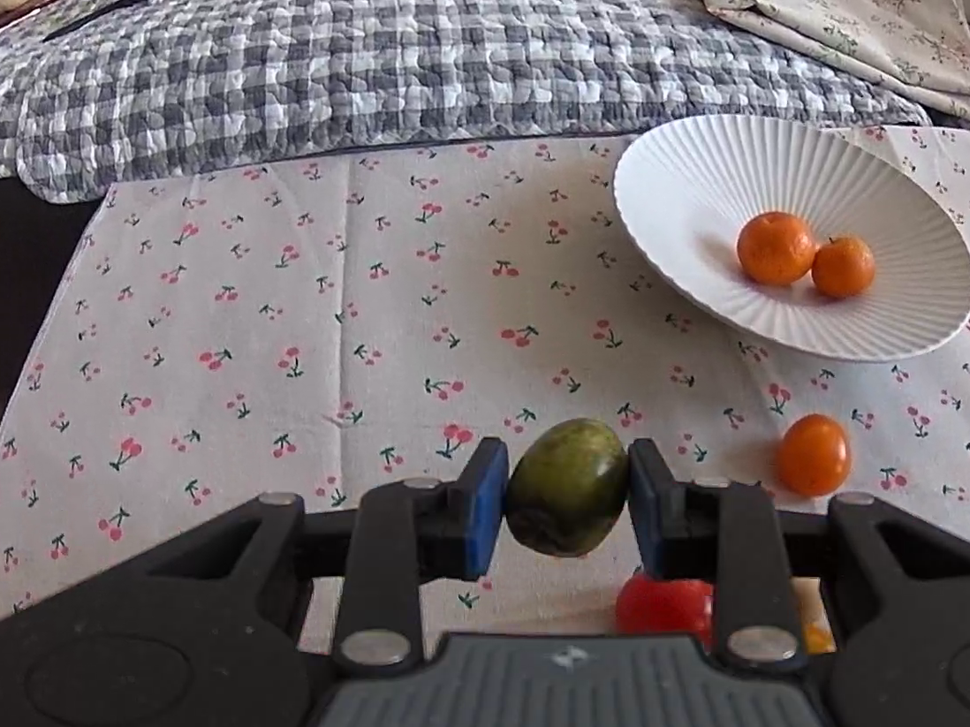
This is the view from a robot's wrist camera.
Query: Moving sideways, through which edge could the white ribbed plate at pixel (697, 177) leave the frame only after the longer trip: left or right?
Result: left
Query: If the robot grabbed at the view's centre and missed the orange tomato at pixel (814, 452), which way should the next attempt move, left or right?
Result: right
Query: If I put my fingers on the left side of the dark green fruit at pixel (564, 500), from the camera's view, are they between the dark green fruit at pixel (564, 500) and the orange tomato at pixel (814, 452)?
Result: no
